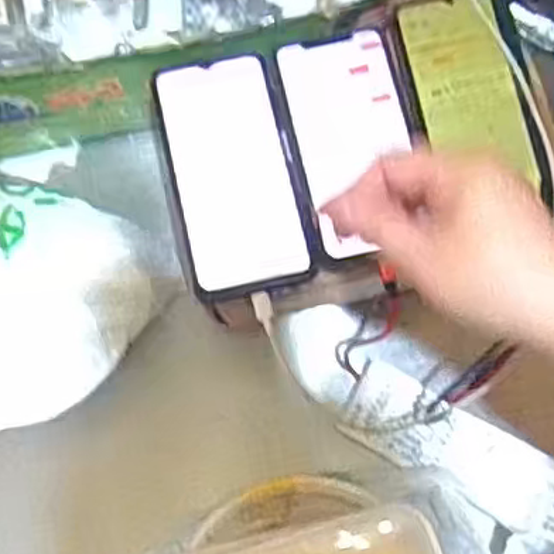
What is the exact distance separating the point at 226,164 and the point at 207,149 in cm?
1.6

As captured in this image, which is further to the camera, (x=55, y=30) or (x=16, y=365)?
(x=55, y=30)

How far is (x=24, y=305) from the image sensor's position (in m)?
0.516

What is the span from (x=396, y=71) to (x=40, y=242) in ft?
0.841

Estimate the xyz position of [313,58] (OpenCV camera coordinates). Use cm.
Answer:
(2.3, -13.9, 55.2)

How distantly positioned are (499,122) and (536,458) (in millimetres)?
222

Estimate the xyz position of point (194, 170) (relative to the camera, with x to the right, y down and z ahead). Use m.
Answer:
(-0.052, -0.066, 0.525)

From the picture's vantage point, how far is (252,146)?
534 mm

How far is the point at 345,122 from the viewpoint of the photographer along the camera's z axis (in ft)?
1.770

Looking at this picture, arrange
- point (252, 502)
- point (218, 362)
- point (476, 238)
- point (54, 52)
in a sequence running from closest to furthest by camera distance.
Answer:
point (476, 238), point (252, 502), point (54, 52), point (218, 362)

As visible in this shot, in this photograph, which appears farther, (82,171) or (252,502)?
(82,171)

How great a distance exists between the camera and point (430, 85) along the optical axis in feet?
1.792

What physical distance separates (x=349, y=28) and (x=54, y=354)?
0.943 ft

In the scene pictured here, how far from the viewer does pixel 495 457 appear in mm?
555

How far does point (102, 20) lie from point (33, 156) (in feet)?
0.372

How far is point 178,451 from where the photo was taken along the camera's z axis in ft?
2.980

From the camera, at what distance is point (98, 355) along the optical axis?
1.732 ft

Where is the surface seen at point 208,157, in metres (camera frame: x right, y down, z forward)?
(-0.043, -0.074, 0.529)

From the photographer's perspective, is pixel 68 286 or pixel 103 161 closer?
pixel 68 286

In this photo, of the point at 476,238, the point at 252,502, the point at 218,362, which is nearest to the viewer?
the point at 476,238

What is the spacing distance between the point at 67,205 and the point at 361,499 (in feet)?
0.914

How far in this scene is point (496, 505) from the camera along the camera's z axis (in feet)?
1.772

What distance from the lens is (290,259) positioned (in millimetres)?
506
